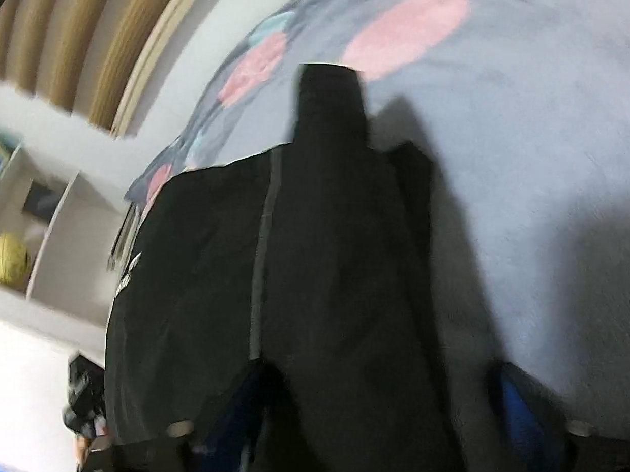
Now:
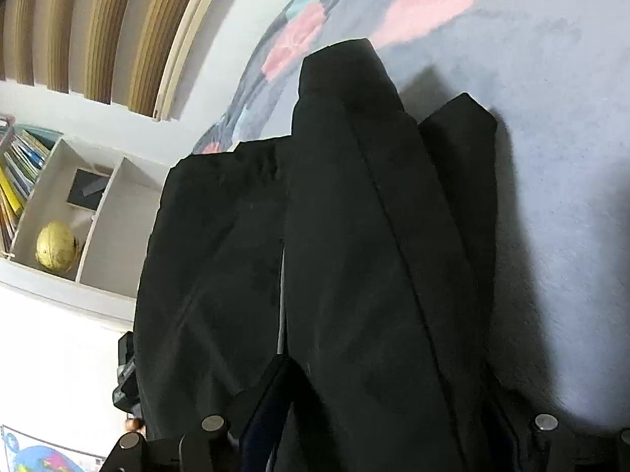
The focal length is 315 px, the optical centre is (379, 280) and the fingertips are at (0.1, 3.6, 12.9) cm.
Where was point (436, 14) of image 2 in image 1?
[391, 58]
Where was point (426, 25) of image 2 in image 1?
[380, 69]
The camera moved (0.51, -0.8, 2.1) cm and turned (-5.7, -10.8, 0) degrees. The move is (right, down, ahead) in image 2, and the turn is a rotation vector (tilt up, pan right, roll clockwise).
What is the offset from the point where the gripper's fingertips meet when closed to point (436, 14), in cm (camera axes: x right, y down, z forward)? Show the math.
In image 1: (391, 58)
Lens distortion: too large to triangulate
Depth ≈ 14.5 cm
Right of the camera ≈ 3.6 cm
Down from the camera ≈ -17.1 cm
Offset = (right, down, depth) - fingertips = (3.6, -17.1, 14.5) - (0.1, 3.6, 12.9) = (3.5, -20.7, 1.6) cm
Between the fingers? no
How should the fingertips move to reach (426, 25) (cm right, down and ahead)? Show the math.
In image 1: (380, 69)
Lens distortion: too large to triangulate
Depth ≈ 15.0 cm
Right of the camera ≈ 3.0 cm
Down from the camera ≈ -16.3 cm
Offset = (right, down, depth) - fingertips = (3.0, -16.3, 15.0) - (0.1, 3.6, 12.9) = (2.9, -19.9, 2.1) cm
Between the fingers? no
